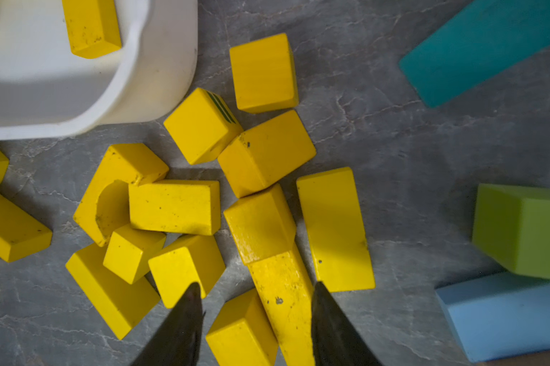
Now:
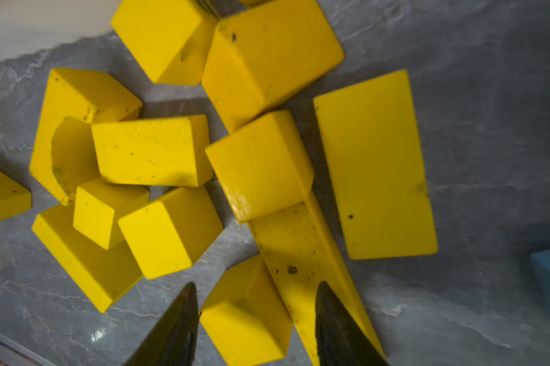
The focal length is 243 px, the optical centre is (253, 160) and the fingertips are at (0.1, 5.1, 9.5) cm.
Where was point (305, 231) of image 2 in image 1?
[289, 271]
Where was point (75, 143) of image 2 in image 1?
[116, 198]
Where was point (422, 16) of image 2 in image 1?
[362, 135]
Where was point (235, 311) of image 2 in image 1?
[234, 333]
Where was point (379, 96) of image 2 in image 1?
[337, 183]
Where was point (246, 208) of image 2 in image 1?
[250, 254]
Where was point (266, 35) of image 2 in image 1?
[268, 141]
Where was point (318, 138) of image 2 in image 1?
[299, 206]
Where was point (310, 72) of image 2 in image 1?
[295, 164]
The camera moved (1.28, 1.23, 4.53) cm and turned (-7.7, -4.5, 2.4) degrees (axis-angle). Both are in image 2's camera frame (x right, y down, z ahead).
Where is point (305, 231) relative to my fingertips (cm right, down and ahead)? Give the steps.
Match in image 1: (289, 271)
Lens distortion: small
Corrected for the turn = (289, 271) rotated by (7.7, 4.5, -2.4) degrees = (310, 233)
Disparity in x = 310 - 305 = 5 px, too small to triangulate
Estimated depth ≈ 9.9 cm
Right of the camera ≈ 2.1 cm
Down from the camera ≈ 2.7 cm
From the fingertips = (right, down, depth) - fingertips = (2.1, 2.7, 9.9) - (0.1, 5.1, 9.5) = (2.0, -2.4, 0.4) cm
Between the fingers? no
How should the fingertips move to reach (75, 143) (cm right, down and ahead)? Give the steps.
Match in image 1: (116, 198)
Lens distortion: small
Corrected for the turn = (116, 198) rotated by (7.7, 4.5, -2.4) degrees = (143, 169)
Disparity in x = 143 - 75 = 68 px
Pixels from centre = 143 - 253 = -110 px
Depth = (focal length · move right - pixels from centre · move ahead) / disparity = (243 · 1.28 - (-110) · 4.53) / 68 = (311.04 - (-498.3)) / 68 = 809.34 / 68 = 11.9 cm
Right of the camera = (x - centre x) · depth / focal length = (75 - 253) · 11.9 / 243 = -8.7 cm
Down from the camera = (y - centre y) · depth / focal length = (143 - 160) · 11.9 / 243 = -0.8 cm
From the fingertips = (right, down, depth) - fingertips = (-8.7, -0.8, 11.9) - (0.1, 5.1, 9.5) = (-8.8, -5.9, 2.4) cm
Between the fingers? no
